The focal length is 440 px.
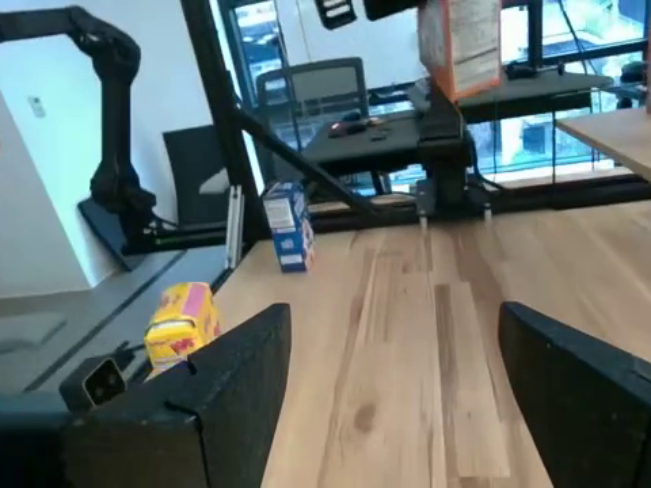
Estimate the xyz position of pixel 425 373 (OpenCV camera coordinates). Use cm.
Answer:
(9.4, 12.2, 40.8)

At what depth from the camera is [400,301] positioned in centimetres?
53.4

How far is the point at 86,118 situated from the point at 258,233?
2.76m

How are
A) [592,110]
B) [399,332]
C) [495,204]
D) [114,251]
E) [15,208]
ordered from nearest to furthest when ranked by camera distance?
[399,332] < [495,204] < [592,110] < [15,208] < [114,251]

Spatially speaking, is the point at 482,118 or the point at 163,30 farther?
the point at 163,30

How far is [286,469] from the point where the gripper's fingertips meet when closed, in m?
0.29

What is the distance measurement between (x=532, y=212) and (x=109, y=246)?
118.21 inches

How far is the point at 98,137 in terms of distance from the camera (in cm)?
311.9

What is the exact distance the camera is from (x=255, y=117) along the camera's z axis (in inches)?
29.90

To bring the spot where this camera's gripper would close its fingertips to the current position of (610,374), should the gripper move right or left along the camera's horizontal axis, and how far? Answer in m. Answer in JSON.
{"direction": "right", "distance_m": 0.025}

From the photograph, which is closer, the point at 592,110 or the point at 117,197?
the point at 117,197

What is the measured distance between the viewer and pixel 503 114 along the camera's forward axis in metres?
1.05

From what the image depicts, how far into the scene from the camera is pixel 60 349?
2.31 meters

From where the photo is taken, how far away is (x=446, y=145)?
26.78 inches

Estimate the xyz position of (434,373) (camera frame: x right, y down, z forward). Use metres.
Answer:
(0.103, 0.121, 0.405)

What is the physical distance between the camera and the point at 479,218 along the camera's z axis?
723 mm

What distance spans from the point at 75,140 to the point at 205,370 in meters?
3.33

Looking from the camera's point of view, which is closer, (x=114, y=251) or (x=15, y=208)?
(x=15, y=208)

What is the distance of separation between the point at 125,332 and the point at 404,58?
2425 millimetres

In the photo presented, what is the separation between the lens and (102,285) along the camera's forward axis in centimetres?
301.1

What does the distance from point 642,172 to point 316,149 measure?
0.92m

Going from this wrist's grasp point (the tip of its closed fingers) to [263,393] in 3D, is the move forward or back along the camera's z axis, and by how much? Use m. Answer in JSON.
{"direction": "back", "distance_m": 0.022}

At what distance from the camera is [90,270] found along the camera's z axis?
2966 millimetres

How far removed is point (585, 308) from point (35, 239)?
3.17 m

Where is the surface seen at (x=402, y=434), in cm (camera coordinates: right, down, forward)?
(6.2, 15.3, 34.8)

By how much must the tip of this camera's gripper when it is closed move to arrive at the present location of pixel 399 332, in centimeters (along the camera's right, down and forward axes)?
(6.2, 7.8, 36.7)

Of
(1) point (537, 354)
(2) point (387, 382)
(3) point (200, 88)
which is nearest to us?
(1) point (537, 354)
